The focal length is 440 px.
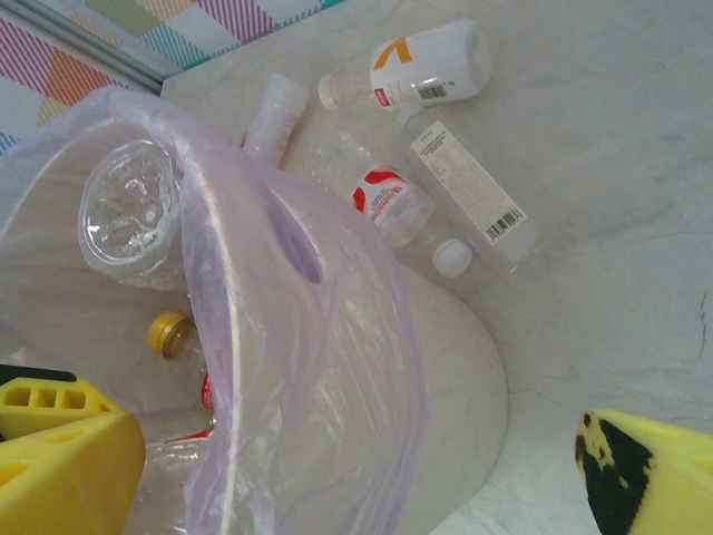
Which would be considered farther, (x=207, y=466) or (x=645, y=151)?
(x=645, y=151)

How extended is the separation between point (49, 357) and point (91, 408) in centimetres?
9.0

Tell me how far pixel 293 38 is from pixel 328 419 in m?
0.629

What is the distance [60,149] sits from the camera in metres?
0.227

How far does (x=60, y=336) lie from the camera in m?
0.290

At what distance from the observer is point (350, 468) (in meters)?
0.123

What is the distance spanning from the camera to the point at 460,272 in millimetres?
375

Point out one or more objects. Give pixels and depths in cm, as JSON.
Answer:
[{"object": "bench", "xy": [624, 223], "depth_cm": 33.2}]

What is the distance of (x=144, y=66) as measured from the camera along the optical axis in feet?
2.725

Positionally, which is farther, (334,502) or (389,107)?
(389,107)

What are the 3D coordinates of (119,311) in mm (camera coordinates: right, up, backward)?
(-169, -31, -317)

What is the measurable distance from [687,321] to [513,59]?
0.898 ft

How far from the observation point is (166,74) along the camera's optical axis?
849 mm

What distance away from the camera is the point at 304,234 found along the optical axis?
14.3 centimetres

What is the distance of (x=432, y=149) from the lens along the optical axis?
0.378 m

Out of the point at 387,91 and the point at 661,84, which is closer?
the point at 661,84

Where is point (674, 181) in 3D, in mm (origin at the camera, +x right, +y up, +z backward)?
(238, 65, -319)

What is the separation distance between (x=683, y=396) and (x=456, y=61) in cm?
30.7
